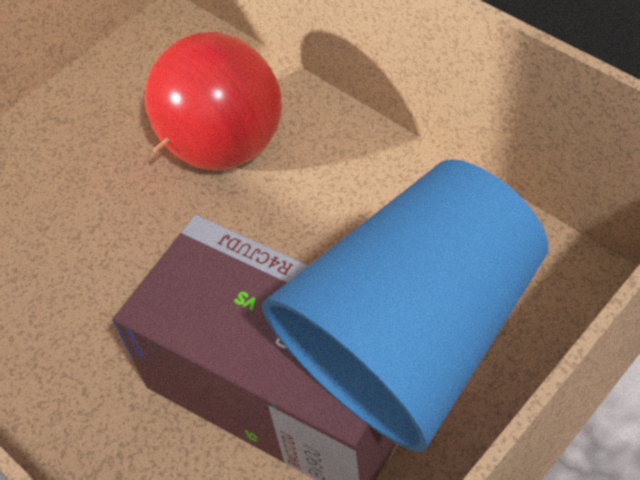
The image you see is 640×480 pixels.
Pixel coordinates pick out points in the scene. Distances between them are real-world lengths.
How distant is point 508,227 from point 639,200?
14.7 centimetres

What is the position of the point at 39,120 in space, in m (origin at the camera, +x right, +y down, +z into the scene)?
(-0.177, -0.075, 0.592)

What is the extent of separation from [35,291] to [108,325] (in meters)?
0.05

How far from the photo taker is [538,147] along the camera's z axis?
0.49 m

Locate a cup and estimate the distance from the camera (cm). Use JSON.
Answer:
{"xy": [412, 299], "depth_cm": 32.4}

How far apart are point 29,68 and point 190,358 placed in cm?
27.9

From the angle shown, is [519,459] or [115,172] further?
[115,172]

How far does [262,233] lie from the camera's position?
0.53m

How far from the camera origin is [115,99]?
59.8cm

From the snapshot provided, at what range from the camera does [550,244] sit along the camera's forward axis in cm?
51.0

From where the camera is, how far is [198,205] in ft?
1.78

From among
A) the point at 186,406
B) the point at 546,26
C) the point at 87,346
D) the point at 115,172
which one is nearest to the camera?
the point at 186,406

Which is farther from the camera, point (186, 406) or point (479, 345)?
point (186, 406)

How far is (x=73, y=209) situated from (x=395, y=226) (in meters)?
0.27

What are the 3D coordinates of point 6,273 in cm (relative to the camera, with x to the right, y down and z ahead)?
(-17.6, 1.9, 52.6)

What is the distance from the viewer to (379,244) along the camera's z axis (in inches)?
13.30

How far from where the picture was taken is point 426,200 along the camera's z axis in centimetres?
34.9

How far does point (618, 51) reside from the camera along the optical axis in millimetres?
898
